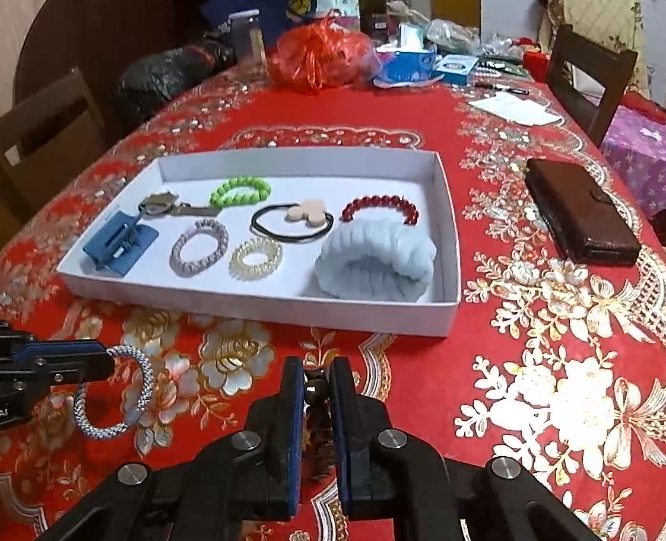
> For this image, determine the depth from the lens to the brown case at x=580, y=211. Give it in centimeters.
approx. 29.6 centimeters
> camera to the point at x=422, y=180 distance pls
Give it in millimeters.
approx. 371 millimeters
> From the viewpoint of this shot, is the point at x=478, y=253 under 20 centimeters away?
nope
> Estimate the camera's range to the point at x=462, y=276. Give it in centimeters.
approx. 27.4 centimeters
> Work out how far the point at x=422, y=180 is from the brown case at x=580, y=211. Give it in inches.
approx. 6.7 inches
